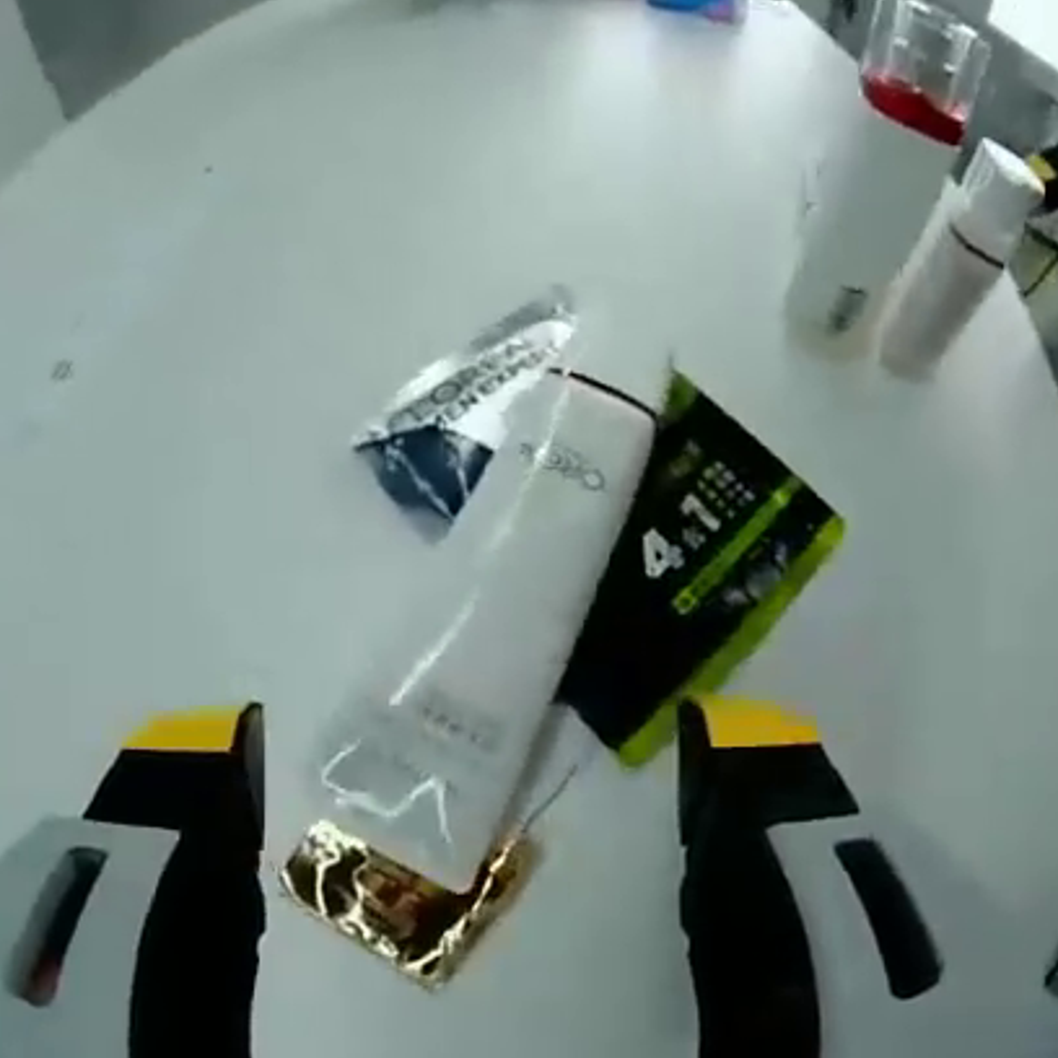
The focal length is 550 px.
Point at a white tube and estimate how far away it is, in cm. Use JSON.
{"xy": [421, 766], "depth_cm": 13.3}
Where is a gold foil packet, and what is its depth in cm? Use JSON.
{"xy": [421, 924], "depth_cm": 12.5}
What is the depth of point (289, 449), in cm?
21.4
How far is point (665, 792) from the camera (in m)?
0.14
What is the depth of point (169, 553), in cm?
19.8
